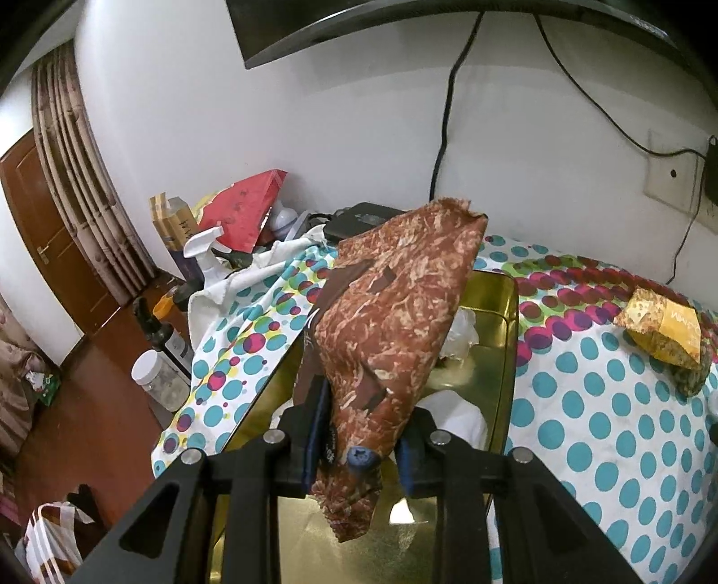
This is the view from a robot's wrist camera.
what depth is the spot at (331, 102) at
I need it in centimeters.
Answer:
About 34.1 cm
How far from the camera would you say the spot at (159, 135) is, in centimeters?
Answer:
About 63.5 cm
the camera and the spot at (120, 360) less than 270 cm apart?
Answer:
Yes
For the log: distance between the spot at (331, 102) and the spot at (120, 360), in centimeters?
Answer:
About 201.9 cm
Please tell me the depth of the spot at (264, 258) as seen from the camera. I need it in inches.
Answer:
About 15.3 in
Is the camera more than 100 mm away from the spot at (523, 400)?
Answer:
Yes
